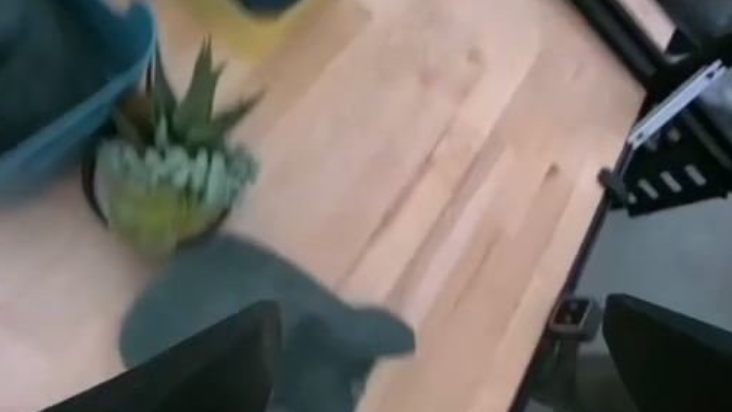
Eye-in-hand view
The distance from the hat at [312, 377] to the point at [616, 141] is 57.7 cm.
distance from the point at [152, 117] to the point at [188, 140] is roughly 2.6 cm
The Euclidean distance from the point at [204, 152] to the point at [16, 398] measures 21.5 cm.
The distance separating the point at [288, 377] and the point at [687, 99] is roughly 67.6 cm.
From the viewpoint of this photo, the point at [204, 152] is 33.7 cm away.
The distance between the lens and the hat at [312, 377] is 38.0 cm.
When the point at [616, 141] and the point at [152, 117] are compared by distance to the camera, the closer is the point at [152, 117].
